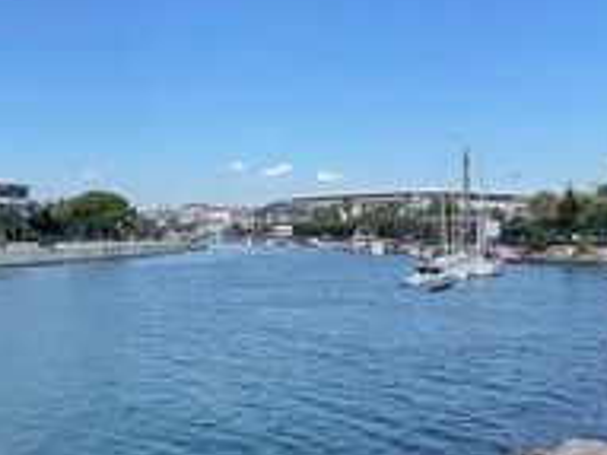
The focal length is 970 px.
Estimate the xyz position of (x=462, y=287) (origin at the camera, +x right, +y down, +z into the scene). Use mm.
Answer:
(11533, 4498, 70835)

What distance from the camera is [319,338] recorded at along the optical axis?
36912 mm

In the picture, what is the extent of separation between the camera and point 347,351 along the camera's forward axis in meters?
32.9

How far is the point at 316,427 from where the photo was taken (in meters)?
19.6

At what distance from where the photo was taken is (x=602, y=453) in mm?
11031

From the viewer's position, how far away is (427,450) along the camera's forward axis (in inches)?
693

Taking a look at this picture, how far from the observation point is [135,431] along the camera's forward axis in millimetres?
19318

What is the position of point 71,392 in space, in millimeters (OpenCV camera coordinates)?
(-5879, 4205, 24225)

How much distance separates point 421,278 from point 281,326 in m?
34.1

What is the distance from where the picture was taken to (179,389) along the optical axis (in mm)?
24669

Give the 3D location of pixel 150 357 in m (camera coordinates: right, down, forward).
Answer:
(-4.98, 4.27, 31.25)

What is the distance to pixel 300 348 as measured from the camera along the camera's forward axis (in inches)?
1333

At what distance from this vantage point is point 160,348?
33891mm
